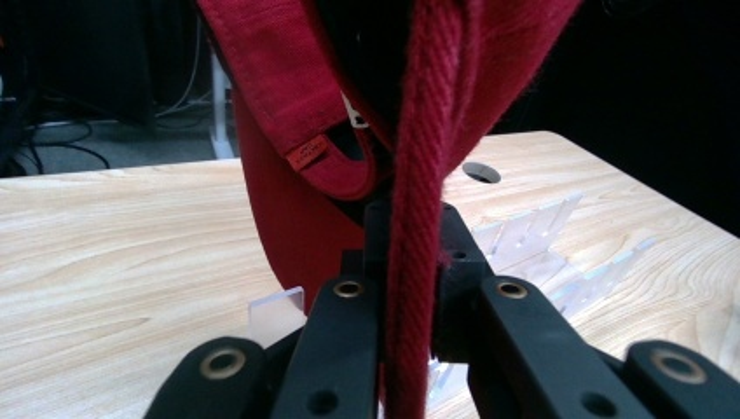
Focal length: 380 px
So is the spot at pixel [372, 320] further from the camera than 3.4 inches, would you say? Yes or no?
No.
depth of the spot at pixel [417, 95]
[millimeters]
62 millimeters.
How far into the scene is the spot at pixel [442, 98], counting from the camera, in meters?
0.062 meters.
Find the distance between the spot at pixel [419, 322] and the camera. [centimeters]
7.0 centimeters.
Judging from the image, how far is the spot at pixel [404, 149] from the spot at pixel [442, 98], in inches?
0.4 inches.
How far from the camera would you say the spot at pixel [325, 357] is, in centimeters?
5.8 centimeters.
